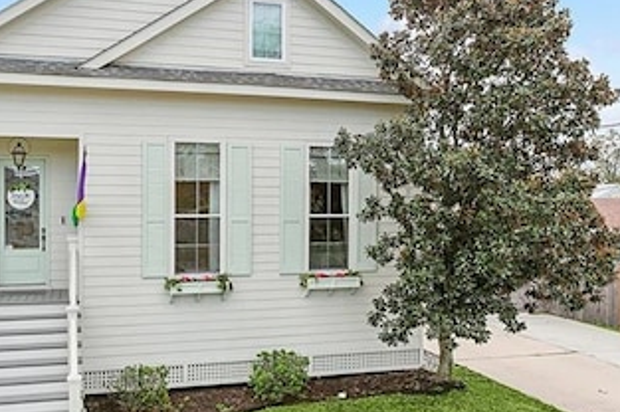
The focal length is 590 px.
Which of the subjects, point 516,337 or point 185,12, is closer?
point 185,12

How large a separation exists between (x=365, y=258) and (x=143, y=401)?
3965 millimetres

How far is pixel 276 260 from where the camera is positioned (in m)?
8.89

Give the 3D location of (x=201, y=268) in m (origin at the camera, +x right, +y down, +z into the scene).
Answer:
(-1.62, 0.91, 8.51)

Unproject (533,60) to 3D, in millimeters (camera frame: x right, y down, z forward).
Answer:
(2759, -1845, 8046)

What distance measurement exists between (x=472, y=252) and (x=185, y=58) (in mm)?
4837

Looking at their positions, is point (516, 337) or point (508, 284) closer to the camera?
point (508, 284)

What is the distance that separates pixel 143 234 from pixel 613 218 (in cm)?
2229

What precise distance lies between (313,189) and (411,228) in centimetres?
167

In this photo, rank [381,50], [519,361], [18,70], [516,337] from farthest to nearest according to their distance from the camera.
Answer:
[516,337]
[519,361]
[381,50]
[18,70]

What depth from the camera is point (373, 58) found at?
29.3 feet

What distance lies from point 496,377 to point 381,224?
319 cm

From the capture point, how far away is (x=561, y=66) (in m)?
8.14

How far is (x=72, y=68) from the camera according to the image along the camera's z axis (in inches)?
304

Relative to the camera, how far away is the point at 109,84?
770 centimetres

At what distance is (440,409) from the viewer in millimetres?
8159

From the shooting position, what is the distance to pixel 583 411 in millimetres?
8762

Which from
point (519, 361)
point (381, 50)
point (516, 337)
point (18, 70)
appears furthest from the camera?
point (516, 337)

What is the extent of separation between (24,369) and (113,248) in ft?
6.56

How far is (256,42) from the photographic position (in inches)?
356

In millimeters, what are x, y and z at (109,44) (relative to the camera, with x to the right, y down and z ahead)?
(-3033, -2443, 8558)

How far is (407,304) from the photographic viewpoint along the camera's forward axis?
326 inches
